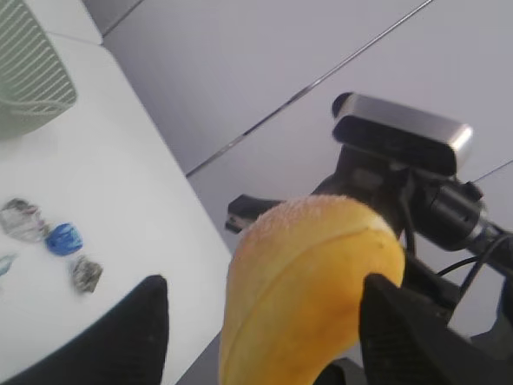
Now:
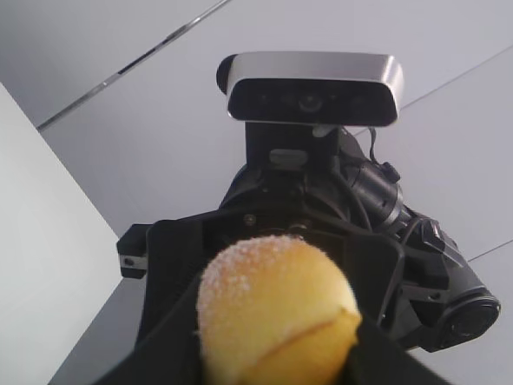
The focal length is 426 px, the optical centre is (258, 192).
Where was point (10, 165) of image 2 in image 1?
[167, 199]
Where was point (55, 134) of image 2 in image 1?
[197, 181]
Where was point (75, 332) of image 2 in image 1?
[206, 335]
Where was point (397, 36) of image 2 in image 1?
out of view
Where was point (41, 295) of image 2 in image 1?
[183, 299]
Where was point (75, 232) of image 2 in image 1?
[209, 256]
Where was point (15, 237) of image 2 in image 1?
[167, 252]
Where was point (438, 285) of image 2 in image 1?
moved
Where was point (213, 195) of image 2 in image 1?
hidden
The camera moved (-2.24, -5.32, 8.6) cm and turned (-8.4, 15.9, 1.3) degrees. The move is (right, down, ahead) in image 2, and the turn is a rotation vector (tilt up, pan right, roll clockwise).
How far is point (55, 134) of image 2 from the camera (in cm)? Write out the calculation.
In image 1: (197, 181)
Lens distortion: small
With the camera's turn undone = (197, 181) rotated by (8.4, -15.9, -1.3) degrees = (65, 117)
Disparity in y = 117 - 134 = -17 px
Pixels from centre = 117 - 192 = -75 px
Depth = (focal length · move down - pixels from centre · move ahead) / disparity = (426 · (-5.32) - (-75) · 8.6) / (-17) = (-2266.32 - (-645)) / (-17) = -1621.32 / (-17) = 95.4 cm
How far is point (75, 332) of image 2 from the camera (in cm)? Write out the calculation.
In image 1: (206, 335)
Lens distortion: small
With the camera's turn undone = (206, 335) rotated by (8.4, -15.9, -1.3) degrees = (86, 278)
Disparity in y = 278 - 332 = -54 px
Pixels from centre = 278 - 192 = 86 px
Depth = (focal length · move down - pixels from centre · move ahead) / disparity = (426 · (-5.32) - 86 · 8.6) / (-54) = (-2266.32 - 739.6) / (-54) = -3005.92 / (-54) = 55.7 cm
